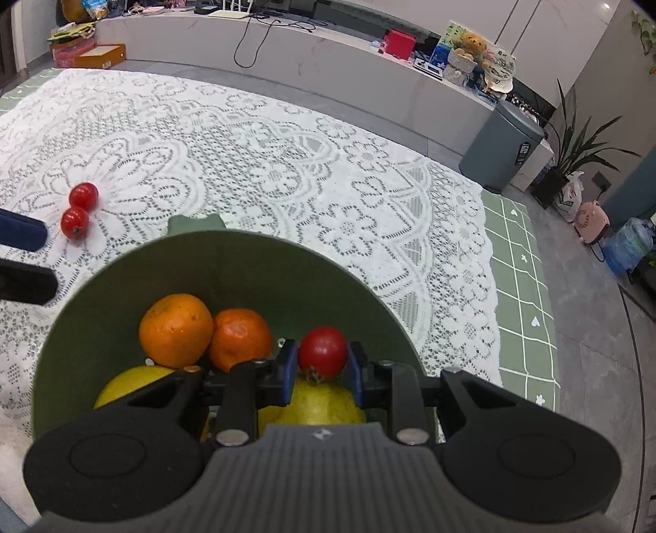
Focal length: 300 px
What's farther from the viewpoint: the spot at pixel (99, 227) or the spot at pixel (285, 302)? the spot at pixel (99, 227)
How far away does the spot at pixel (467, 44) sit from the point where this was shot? ~41.3 inches
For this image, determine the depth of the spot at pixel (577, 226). ~54.7 inches
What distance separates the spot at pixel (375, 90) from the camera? ~48.7 inches
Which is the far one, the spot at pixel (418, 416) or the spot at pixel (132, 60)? the spot at pixel (132, 60)
